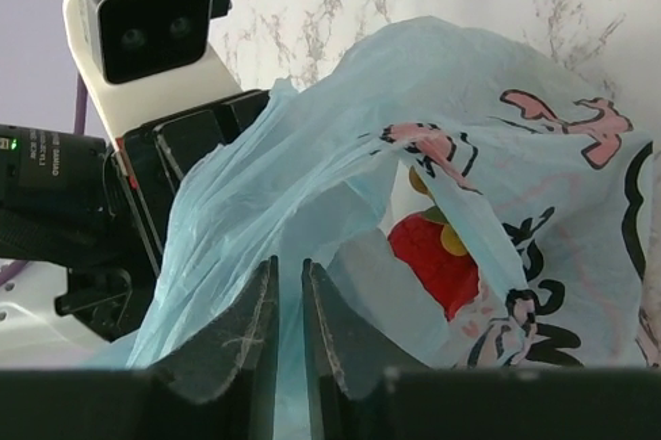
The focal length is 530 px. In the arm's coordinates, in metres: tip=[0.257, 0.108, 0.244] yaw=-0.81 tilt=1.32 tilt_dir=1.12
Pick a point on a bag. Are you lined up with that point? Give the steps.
Bag: at (535, 171)
Going straight down, the gripper lands at: (289, 272)
Offset right in the picture ≈ 0.027 m
Offset up in the picture ≈ 0.040 m
Picture right, in the arm's axes = (cos(yaw), sin(yaw)) = (cos(-0.81), sin(-0.81)) = (0.689, -0.724)
Picture up, in the arm's axes = (-sin(yaw), cos(yaw)) = (0.724, 0.689)
Move = offset right × picture right + offset up × picture up = 0.027 × (0.689, -0.724) + 0.040 × (0.724, 0.689) = (0.048, 0.008) m
Goal = tip + move = (0.257, 0.108) + (0.048, 0.008) = (0.305, 0.116) m
Length of the move = √(0.048² + 0.008²) = 0.049 m
Lined up (within 0.02 m)? 0.049 ≥ 0.02, so no
